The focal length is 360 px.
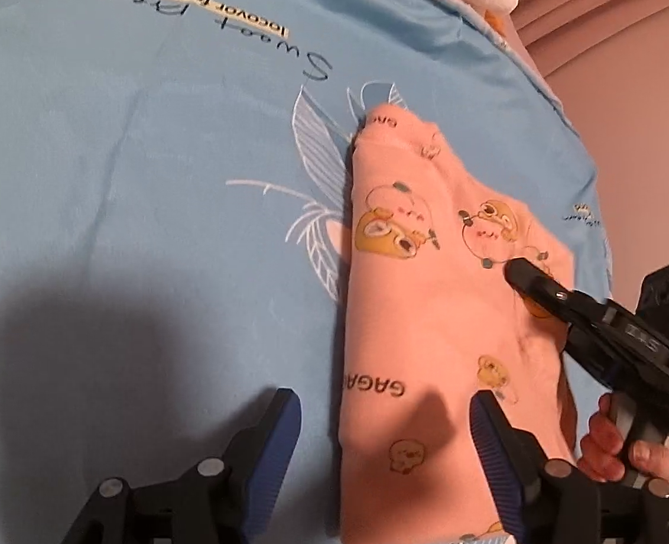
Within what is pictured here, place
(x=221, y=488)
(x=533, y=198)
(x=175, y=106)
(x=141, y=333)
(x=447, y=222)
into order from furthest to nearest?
(x=533, y=198)
(x=447, y=222)
(x=175, y=106)
(x=141, y=333)
(x=221, y=488)

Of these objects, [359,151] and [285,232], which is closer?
[285,232]

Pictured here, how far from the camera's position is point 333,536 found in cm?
10.3

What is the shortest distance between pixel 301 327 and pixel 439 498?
0.260ft

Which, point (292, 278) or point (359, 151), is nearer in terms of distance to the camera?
point (292, 278)

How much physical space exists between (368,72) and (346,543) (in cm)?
27.7

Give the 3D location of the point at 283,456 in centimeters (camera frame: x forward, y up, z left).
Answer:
(9.2, -5.0, 1.5)

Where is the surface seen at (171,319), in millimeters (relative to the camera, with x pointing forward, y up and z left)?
(106, -13, 51)

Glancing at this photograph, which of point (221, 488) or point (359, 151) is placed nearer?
point (221, 488)

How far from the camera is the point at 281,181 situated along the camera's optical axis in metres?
0.153

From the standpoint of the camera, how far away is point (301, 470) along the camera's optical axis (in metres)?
0.110

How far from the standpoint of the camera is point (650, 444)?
127mm

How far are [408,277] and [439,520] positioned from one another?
0.093 meters

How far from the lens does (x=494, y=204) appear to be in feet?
0.696

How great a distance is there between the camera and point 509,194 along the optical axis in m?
0.322

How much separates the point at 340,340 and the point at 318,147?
0.096 m

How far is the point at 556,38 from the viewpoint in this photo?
2.988ft

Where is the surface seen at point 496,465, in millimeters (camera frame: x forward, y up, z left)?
(80, -51, -42)

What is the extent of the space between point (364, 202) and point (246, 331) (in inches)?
3.00

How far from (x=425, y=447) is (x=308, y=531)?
0.051 m

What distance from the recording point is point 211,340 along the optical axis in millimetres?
111

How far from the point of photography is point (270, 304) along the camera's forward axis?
129mm

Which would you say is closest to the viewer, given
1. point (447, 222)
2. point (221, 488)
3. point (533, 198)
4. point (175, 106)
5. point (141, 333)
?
point (221, 488)
